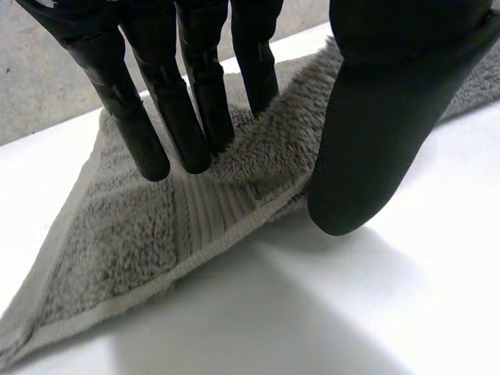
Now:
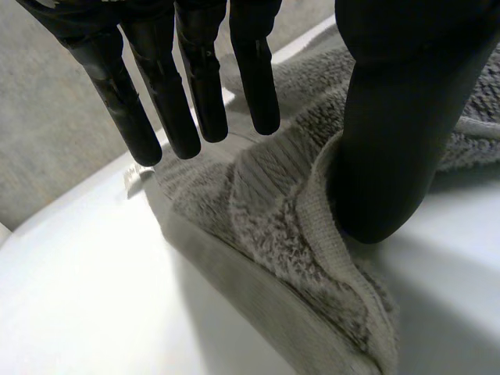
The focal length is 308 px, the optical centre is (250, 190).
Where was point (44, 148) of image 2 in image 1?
out of view
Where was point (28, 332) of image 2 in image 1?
out of view
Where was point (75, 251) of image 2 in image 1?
out of view
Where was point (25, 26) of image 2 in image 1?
out of view
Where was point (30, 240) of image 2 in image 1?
out of view
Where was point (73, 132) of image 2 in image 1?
out of view
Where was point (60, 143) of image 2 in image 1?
out of view
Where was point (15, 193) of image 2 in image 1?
out of view
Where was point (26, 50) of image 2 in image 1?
out of view
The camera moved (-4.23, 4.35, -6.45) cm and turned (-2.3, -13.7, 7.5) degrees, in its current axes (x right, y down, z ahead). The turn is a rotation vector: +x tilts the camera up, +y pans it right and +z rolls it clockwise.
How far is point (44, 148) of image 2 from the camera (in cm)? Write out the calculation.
Same point in image 1: out of view, so can't triangulate
Depth by eye: about 58.4 cm
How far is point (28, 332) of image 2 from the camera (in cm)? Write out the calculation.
Same point in image 1: out of view, so can't triangulate
Depth by eye: about 22.9 cm
